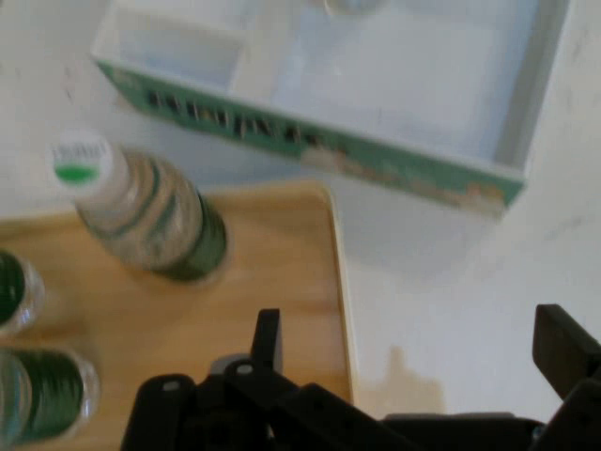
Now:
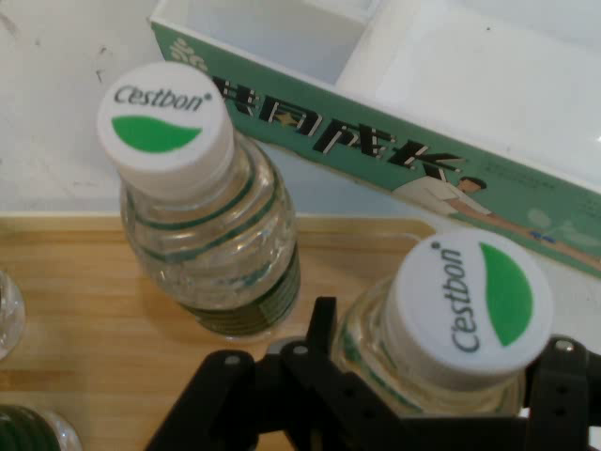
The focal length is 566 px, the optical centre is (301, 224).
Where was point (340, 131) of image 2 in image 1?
[243, 121]
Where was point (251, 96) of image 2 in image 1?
[177, 103]
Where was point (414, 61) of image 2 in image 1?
[306, 51]
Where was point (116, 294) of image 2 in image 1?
[105, 264]
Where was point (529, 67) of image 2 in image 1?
[394, 43]
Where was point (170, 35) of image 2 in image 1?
[107, 67]
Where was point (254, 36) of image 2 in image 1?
[174, 55]
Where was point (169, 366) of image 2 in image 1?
[150, 309]
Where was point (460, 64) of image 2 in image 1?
[341, 49]
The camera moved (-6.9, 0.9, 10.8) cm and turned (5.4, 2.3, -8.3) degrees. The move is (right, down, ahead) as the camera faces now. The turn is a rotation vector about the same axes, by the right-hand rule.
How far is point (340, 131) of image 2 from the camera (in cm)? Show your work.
Same point in image 1: (243, 121)
Lens distortion: small
With the camera's turn undone = (243, 121) rotated by (-5.4, -2.3, 8.3) degrees = (232, 166)
Parallax in x = 232 - 340 = -108 px
Pixels from centre = 232 - 301 = -69 px
Depth = (focal length * move right - pixels from centre * move ahead) / parallax = (566 * (-6.9) - (-69) * 10.8) / (-108) = (-3905.4 - (-745.2)) / (-108) = -3160.2 / (-108) = 29.3 cm
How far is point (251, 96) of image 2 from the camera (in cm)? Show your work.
Same point in image 1: (177, 103)
Lens distortion: small
With the camera's turn undone = (177, 103) rotated by (-5.4, -2.3, 8.3) degrees = (170, 139)
Parallax in x = 170 - 251 = -81 px
Pixels from centre = 170 - 301 = -131 px
Depth = (focal length * move right - pixels from centre * move ahead) / parallax = (566 * (-6.9) - (-131) * 10.8) / (-81) = (-3905.4 - (-1414.8)) / (-81) = -2490.6 / (-81) = 30.7 cm
